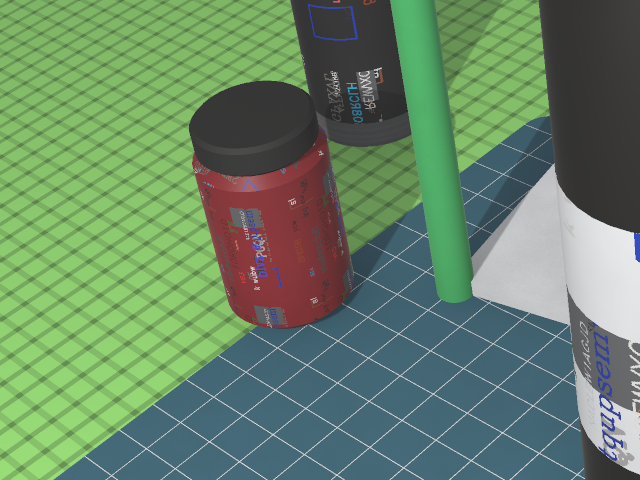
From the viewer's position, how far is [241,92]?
2.405 feet

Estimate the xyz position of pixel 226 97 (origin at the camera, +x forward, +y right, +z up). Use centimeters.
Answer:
(73.2, -4.2, 6.4)

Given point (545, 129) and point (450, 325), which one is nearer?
point (450, 325)

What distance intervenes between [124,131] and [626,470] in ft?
1.361

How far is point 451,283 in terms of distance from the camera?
750 millimetres

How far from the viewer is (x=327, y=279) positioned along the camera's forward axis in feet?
2.450

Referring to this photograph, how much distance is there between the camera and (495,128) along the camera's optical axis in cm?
86.4

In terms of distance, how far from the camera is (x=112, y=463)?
2.333 ft

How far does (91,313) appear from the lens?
0.798 m

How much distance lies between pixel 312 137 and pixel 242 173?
0.035 metres

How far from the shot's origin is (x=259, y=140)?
700 mm

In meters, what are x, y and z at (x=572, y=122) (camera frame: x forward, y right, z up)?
(0.523, 0.081, 0.038)

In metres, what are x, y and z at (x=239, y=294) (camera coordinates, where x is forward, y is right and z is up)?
(0.752, -0.037, -0.025)

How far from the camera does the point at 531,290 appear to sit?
0.742 meters

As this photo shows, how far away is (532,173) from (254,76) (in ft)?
0.651

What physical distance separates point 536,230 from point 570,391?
0.104 m

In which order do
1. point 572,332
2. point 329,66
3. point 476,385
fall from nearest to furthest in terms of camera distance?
point 572,332 → point 476,385 → point 329,66

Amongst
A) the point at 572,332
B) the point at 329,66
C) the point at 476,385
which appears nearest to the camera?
the point at 572,332

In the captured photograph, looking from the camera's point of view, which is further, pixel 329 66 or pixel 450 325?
pixel 329 66

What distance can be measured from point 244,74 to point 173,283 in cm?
18.8

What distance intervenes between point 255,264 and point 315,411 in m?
0.072

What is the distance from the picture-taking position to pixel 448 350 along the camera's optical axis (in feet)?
2.402
